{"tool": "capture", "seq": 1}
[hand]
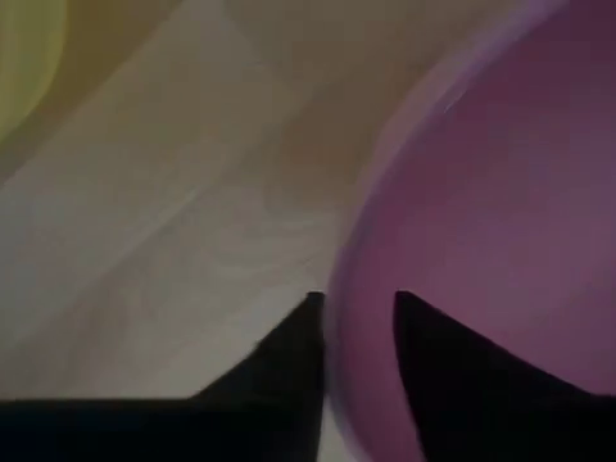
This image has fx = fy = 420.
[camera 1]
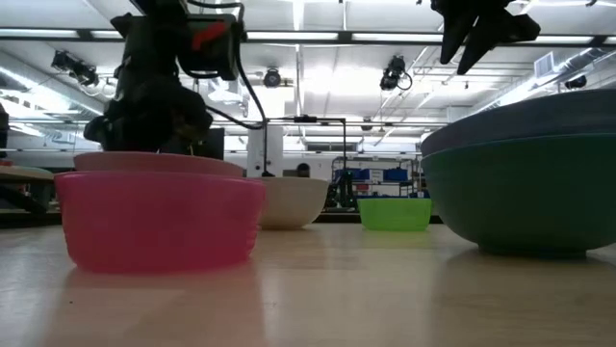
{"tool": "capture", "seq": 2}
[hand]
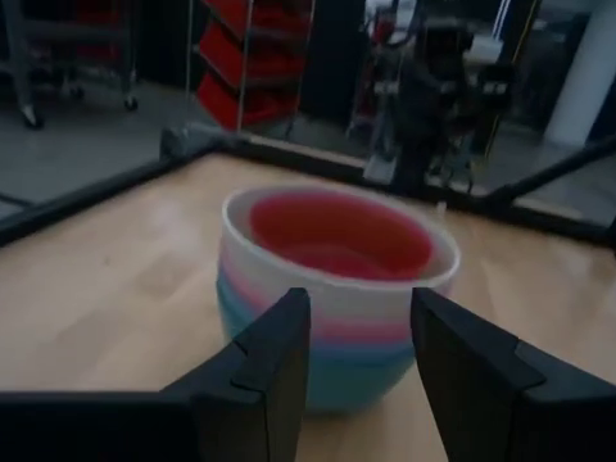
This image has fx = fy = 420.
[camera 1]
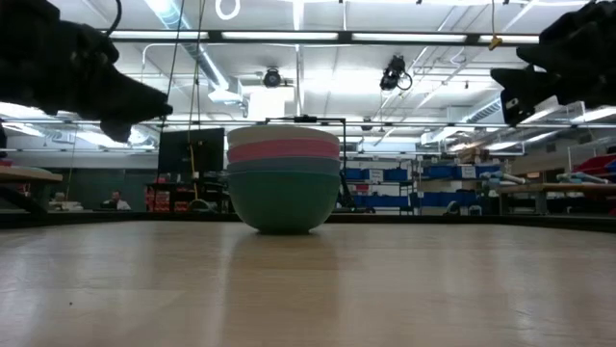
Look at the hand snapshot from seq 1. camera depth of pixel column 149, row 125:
13.3cm.
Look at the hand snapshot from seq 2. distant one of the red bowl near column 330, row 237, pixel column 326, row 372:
The red bowl near column 330, row 237.
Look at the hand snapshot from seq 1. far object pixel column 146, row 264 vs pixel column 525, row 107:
Pixel column 146, row 264.
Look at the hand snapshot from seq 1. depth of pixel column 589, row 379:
14.8cm.
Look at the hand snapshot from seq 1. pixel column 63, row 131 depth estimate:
13.2cm.
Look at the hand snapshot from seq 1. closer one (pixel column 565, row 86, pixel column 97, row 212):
Pixel column 565, row 86.
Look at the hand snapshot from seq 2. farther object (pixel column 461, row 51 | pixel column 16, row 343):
Pixel column 461, row 51.
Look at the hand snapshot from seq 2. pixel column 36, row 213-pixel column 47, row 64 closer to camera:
Pixel column 36, row 213.
